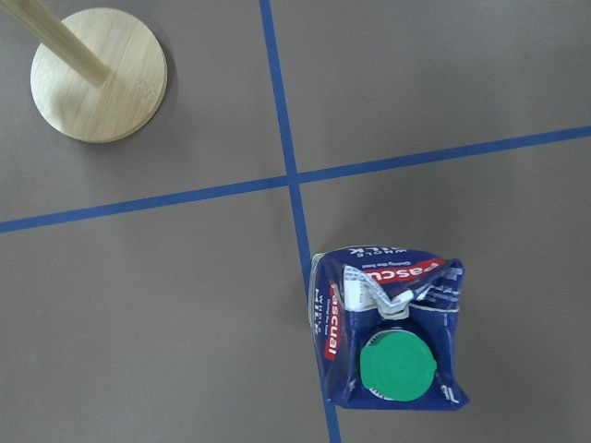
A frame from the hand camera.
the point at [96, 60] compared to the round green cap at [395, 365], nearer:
the round green cap at [395, 365]
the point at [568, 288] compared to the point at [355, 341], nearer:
the point at [355, 341]
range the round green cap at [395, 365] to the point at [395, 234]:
21 centimeters
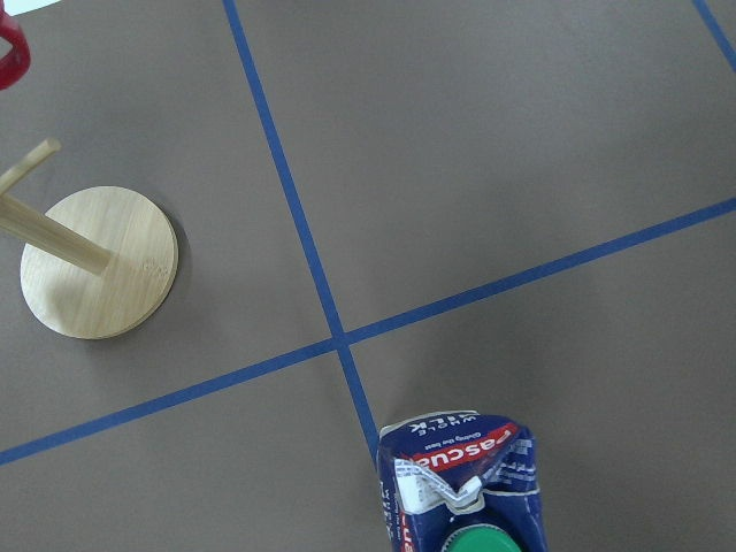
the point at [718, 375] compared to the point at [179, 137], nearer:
the point at [718, 375]
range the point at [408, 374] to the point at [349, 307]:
7 centimeters
